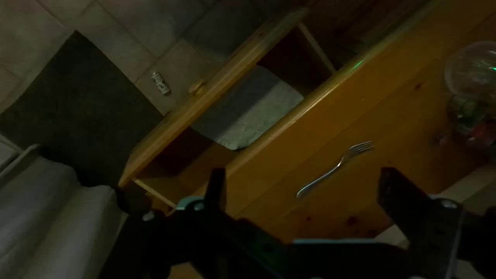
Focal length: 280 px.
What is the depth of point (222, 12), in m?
1.206
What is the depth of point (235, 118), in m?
0.741
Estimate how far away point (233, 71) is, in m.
0.561
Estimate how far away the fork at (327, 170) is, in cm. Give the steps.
Physical size ~ 17.3 cm
Edges: (297, 192), (371, 140)
Size in pixels = sqrt((371 - 297)**2 + (192 - 140)**2) = 90 px
Depth = focal length * physical size / size in pixels = 280 * 17.3 / 90 = 53.8 cm
